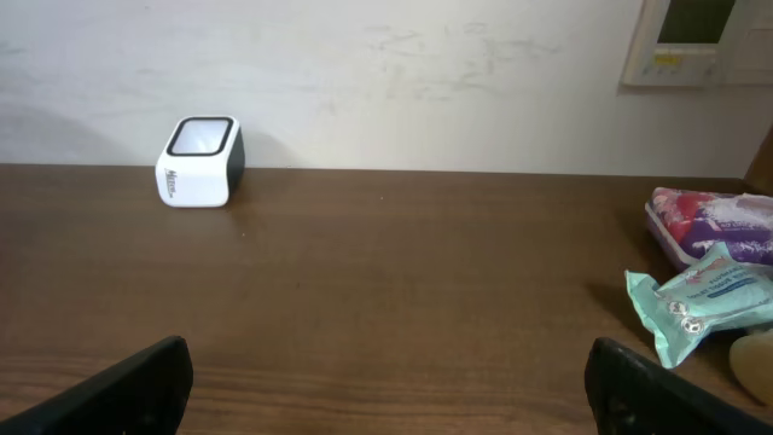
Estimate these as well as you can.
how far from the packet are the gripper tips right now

336 millimetres

